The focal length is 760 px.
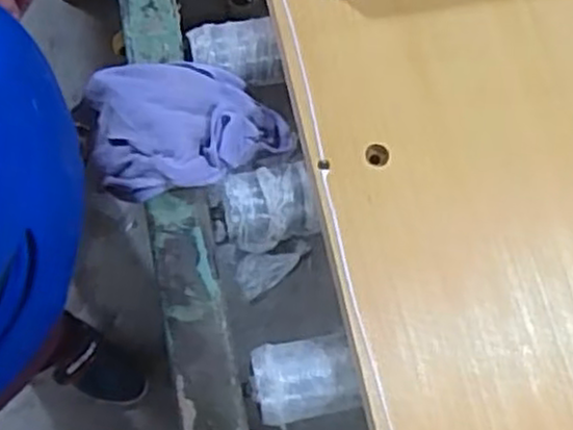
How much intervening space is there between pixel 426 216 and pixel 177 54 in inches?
10.22

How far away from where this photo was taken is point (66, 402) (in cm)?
126.2

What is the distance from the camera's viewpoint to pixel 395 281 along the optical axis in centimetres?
59.6

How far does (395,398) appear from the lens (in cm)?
56.8

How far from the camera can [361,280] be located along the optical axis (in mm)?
596

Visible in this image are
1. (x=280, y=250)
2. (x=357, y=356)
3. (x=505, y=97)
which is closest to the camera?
(x=357, y=356)

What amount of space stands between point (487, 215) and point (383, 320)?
4.73 inches

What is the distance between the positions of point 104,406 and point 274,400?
0.756 meters

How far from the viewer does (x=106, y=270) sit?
1329 mm

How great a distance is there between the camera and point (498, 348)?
582 mm

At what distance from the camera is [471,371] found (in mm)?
577

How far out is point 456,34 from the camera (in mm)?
653

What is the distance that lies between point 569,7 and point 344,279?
31.5cm

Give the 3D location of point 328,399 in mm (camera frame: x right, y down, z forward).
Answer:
(32, 143, 595)

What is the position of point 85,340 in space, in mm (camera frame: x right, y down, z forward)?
(-328, 206, 1230)

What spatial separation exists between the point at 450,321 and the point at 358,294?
0.073 meters

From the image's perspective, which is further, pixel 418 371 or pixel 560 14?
pixel 560 14

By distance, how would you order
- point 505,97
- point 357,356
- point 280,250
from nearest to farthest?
1. point 357,356
2. point 505,97
3. point 280,250

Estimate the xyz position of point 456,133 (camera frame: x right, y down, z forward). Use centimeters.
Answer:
(13.9, -6.7, 63.1)

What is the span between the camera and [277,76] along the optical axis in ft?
2.265

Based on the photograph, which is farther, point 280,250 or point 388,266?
point 280,250

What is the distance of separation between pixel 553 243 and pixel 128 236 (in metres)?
0.902
